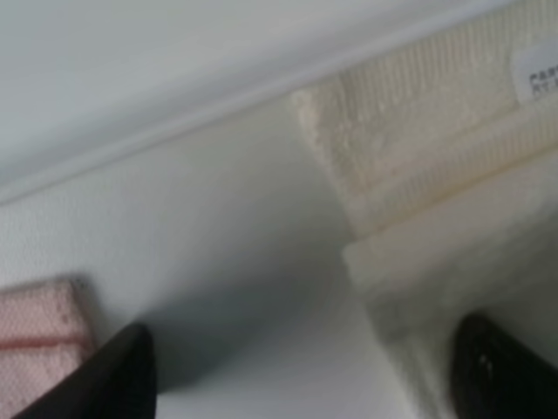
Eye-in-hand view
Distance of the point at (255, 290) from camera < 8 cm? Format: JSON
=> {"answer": false}
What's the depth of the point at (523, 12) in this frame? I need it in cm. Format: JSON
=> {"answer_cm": 10.2}
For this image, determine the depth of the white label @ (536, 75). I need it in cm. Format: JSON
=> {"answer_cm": 10.6}
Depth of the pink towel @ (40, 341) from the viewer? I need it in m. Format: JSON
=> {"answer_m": 0.115}
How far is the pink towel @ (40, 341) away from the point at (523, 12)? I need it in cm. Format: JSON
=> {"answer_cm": 11.8}
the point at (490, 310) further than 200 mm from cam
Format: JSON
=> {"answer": false}
